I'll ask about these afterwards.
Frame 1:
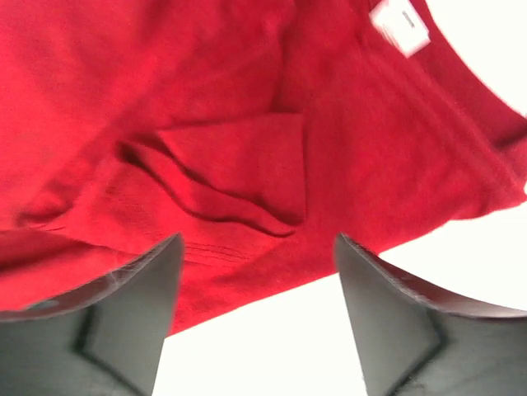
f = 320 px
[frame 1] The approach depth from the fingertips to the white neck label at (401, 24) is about 88 millimetres.
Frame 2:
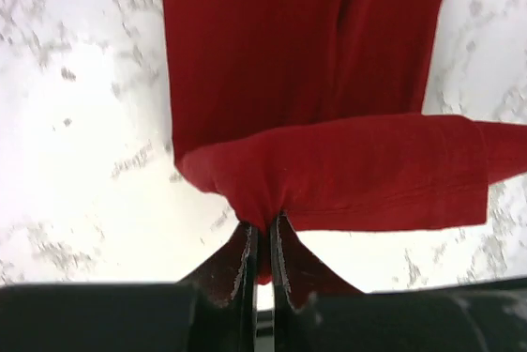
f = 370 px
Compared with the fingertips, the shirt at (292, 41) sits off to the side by 19 millimetres right.
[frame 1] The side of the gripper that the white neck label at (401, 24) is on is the right.
